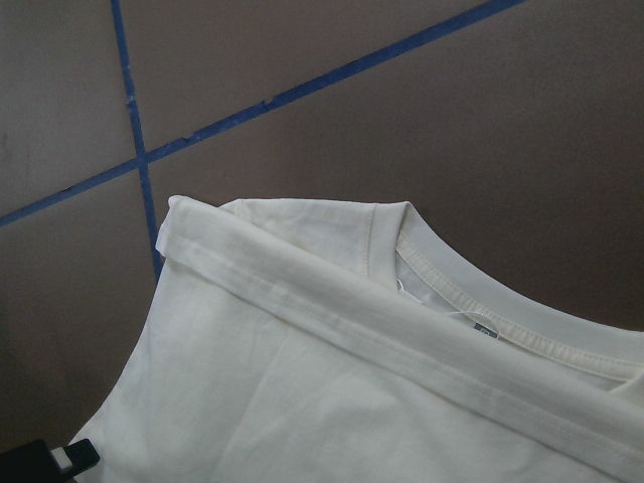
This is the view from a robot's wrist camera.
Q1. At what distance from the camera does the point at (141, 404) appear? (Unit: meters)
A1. 0.378 m

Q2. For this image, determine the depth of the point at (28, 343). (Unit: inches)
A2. 17.4 in

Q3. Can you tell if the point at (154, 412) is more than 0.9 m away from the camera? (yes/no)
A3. no

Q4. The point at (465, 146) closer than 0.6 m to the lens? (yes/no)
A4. yes

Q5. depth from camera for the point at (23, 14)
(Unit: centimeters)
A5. 49.2 cm

